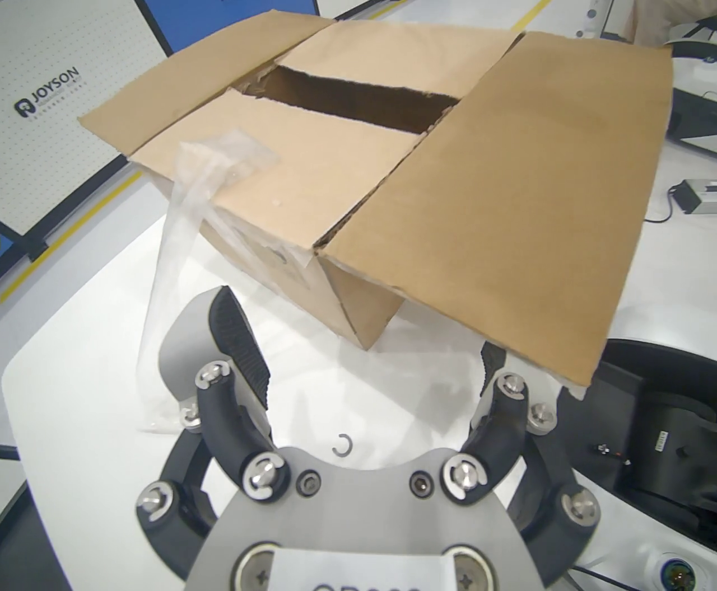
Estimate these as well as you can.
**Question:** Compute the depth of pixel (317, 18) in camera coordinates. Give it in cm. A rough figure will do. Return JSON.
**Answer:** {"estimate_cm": 32}

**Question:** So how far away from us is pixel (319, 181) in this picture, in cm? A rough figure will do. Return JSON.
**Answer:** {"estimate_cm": 16}

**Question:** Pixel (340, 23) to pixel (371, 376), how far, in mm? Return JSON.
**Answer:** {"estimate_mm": 411}

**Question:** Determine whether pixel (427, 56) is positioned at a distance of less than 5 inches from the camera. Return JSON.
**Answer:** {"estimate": false}

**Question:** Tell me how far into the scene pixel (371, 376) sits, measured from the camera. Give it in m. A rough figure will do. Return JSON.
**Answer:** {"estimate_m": 0.26}

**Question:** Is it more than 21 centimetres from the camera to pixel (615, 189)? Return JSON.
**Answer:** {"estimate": false}

